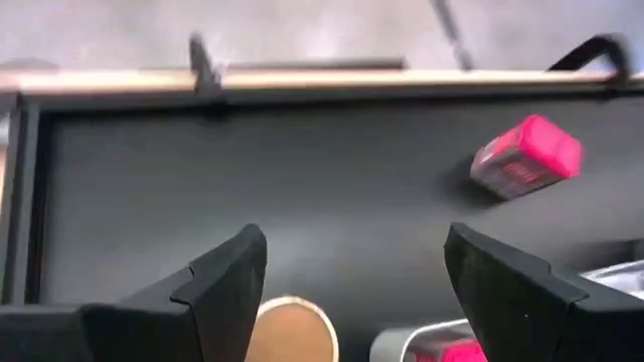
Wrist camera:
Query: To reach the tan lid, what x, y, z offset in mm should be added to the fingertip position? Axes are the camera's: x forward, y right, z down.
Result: (86, -22, 73)
